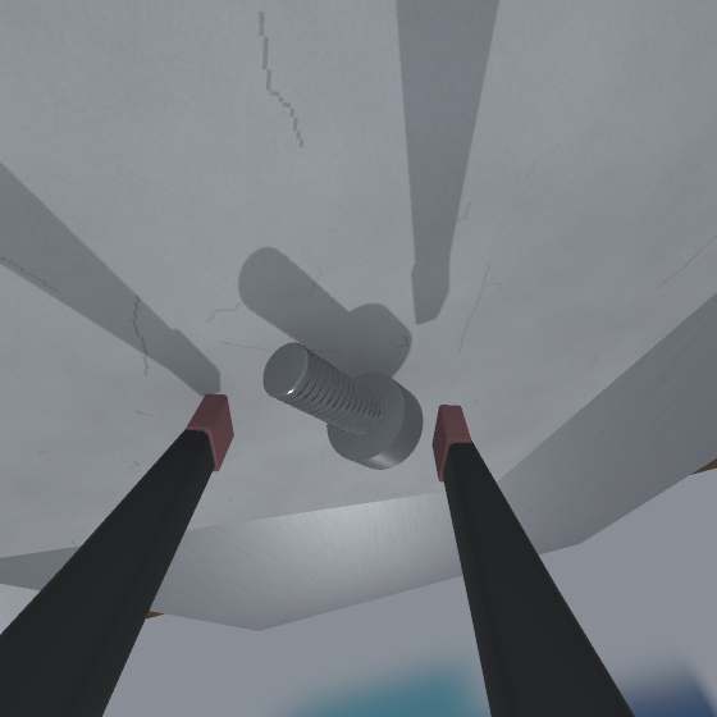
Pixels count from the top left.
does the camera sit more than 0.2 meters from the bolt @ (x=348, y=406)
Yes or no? no
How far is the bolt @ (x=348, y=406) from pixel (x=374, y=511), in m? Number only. 0.183
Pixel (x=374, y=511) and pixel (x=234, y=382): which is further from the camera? pixel (x=374, y=511)
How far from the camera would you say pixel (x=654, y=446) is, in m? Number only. 0.299
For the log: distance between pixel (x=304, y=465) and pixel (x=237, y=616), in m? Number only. 0.410
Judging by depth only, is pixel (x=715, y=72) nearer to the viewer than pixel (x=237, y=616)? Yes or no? yes
